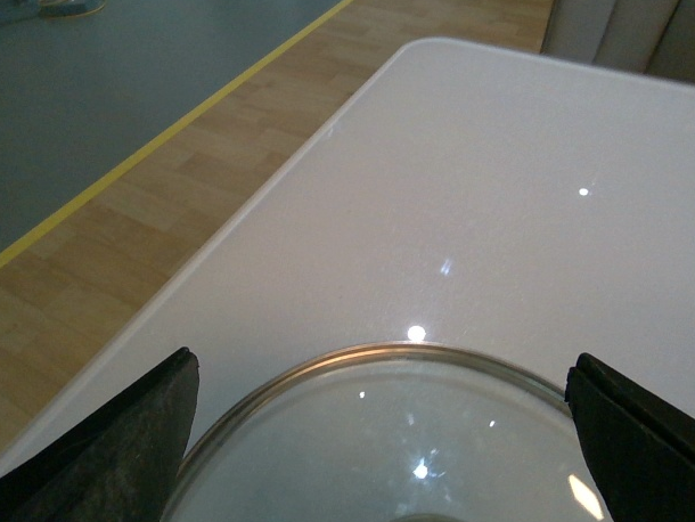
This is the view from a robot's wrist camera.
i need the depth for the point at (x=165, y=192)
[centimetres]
154.1 centimetres

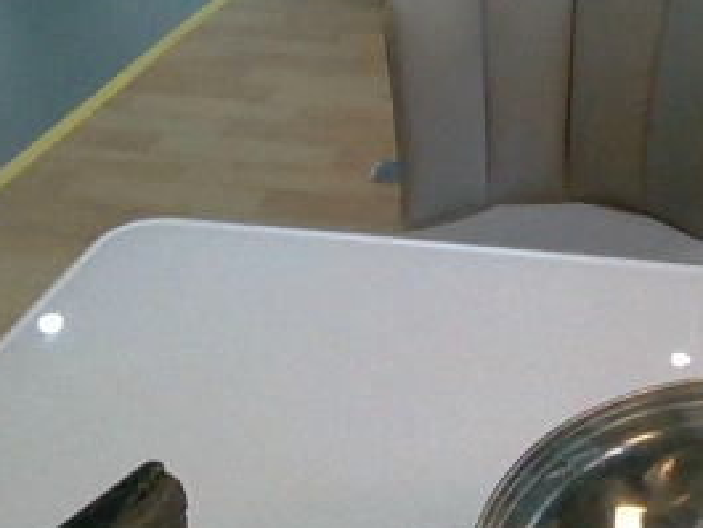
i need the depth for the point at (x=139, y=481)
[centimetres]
9.9 centimetres

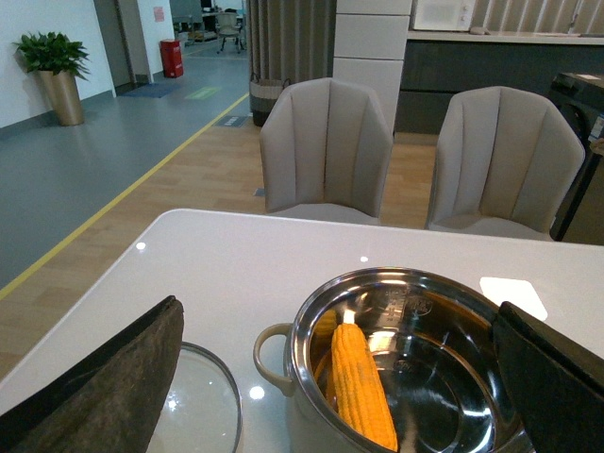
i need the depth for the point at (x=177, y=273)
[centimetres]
69.3 centimetres

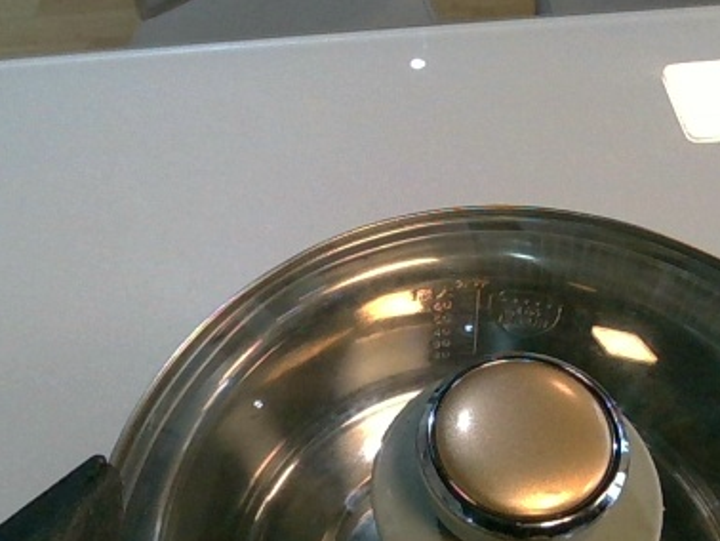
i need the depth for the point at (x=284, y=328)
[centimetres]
26.4 centimetres

